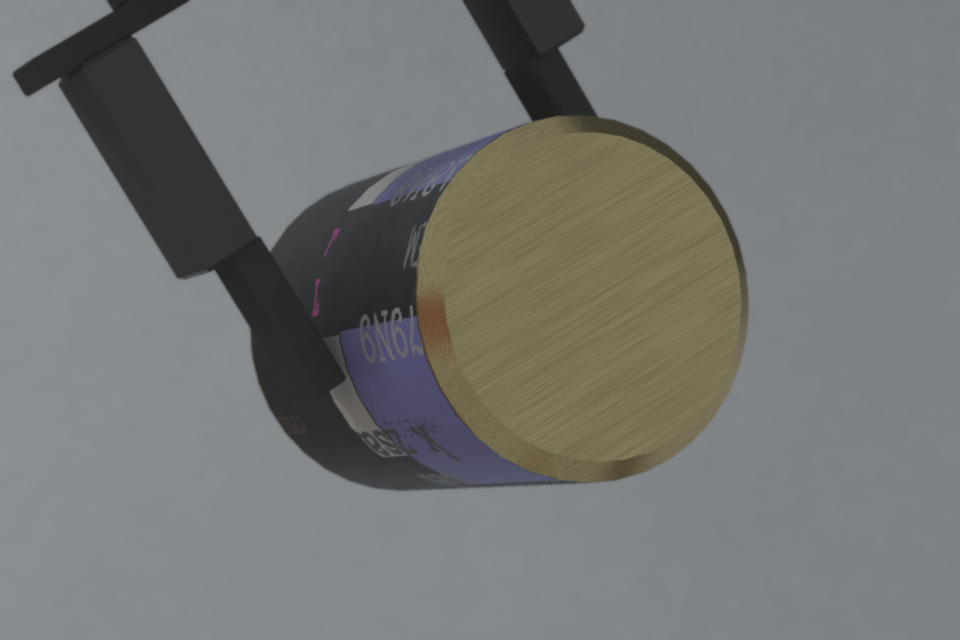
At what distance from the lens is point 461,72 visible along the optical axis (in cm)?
96.7

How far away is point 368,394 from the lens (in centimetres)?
54.2

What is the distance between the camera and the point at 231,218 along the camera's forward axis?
536 millimetres

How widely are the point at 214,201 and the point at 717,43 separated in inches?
18.32

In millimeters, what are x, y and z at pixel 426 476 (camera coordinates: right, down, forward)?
(-12, 34, 563)

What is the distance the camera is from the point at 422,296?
50.7cm

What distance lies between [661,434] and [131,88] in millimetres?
128

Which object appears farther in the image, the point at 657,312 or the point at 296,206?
the point at 296,206

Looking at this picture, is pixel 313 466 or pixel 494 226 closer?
pixel 494 226

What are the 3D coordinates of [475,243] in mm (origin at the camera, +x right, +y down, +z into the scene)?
(-1, -15, 509)

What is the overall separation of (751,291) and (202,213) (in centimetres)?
43.1

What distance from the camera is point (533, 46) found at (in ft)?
1.863

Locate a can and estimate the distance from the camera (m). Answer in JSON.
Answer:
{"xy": [516, 312], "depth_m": 0.511}

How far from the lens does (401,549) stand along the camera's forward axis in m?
0.903

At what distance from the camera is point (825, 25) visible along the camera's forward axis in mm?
973

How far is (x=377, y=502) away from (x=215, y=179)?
1.263 ft

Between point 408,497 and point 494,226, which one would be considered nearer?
point 494,226

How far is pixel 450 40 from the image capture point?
97.1cm
